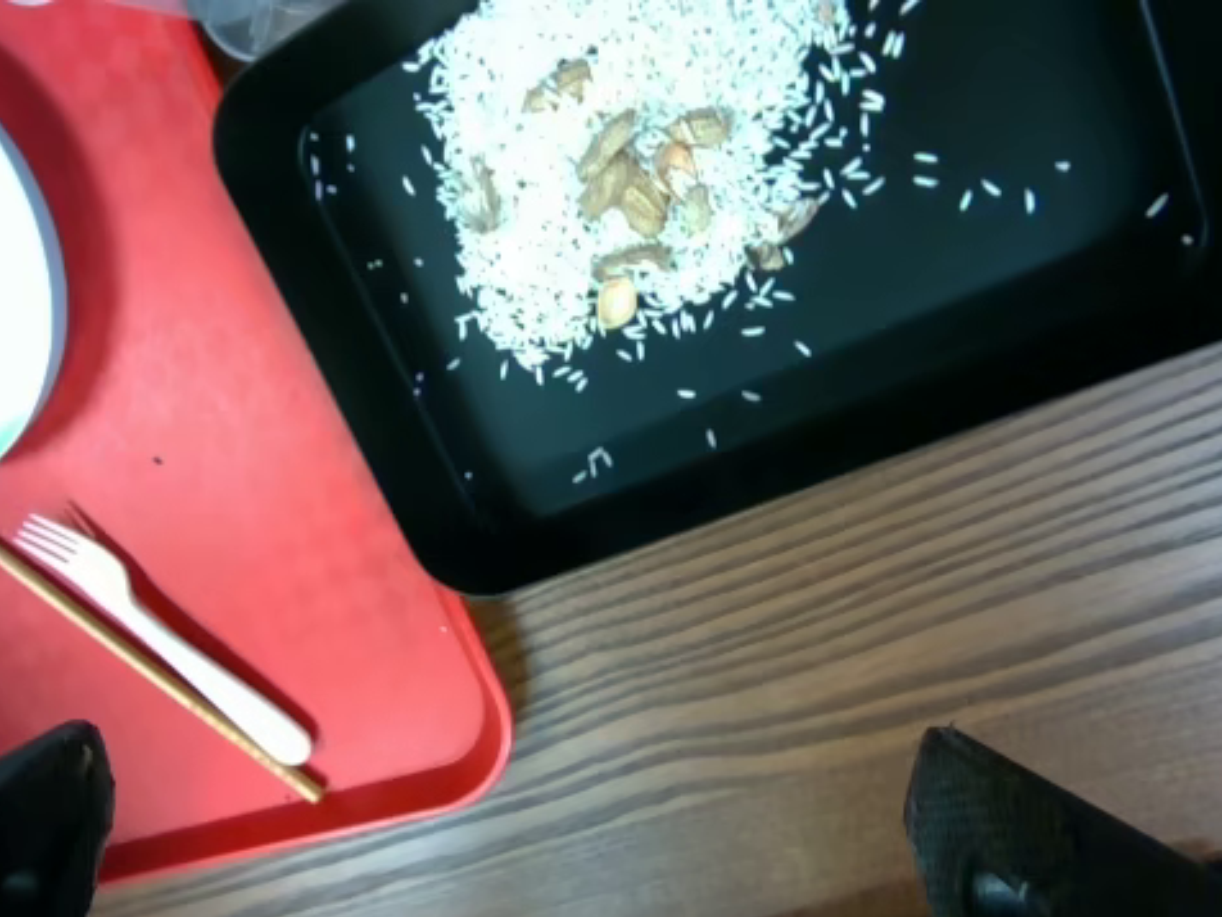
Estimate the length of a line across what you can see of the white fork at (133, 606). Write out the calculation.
Real span ≈ 16.2 cm
Edge pixels: (27, 519), (308, 751)
Span in the image = √((308 - 27)² + (751 - 519)²) = 364 px
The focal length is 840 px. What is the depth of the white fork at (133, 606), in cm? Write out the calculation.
Distance = focal length · real span / span in the image = 840 · 16.2 / 364 = 37.4 cm
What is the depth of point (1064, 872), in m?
0.069
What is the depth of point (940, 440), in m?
0.237
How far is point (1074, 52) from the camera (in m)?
0.233
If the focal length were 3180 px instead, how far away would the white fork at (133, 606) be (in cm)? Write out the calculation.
Distance = focal length · real span / span in the image = 3180 · 16.2 / 364 = 141.5 cm
